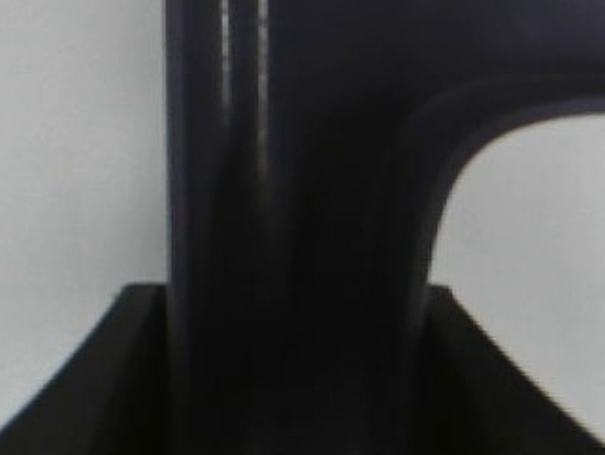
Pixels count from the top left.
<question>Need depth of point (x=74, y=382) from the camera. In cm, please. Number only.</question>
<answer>9.4</answer>
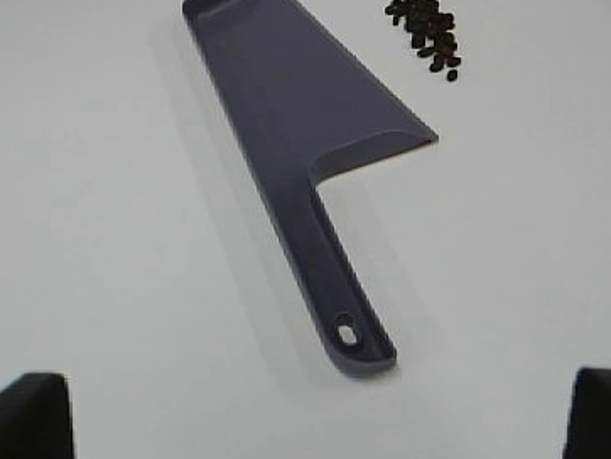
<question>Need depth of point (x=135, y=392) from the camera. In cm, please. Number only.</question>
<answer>42.1</answer>
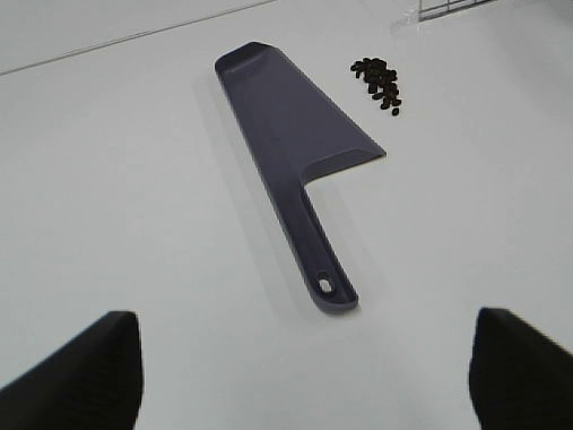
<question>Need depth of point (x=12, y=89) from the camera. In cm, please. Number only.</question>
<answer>64.4</answer>
